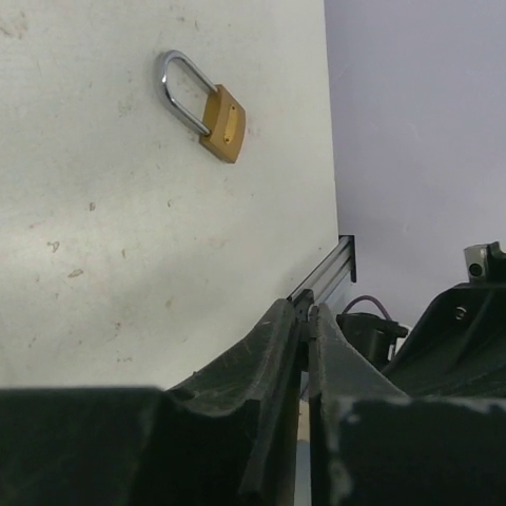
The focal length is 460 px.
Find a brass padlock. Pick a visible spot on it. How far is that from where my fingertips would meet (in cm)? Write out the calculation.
Where the fingertips would meet: at (303, 310), depth ≈ 14.9 cm
Brass padlock: at (220, 129), depth ≈ 40.6 cm
Ahead = object depth - fingertip depth = 40.6 - 14.9 = 25.7 cm
Right of the fingertips ≈ -8.2 cm
Down from the fingertips ≈ -13.2 cm
Total distance = √(ahead² + right² + down²) = √(25.7² + (-8.2)² + (-13.2)²) = 30.0 cm
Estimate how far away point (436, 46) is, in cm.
67.5
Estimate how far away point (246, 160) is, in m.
0.480
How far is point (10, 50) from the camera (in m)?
0.242
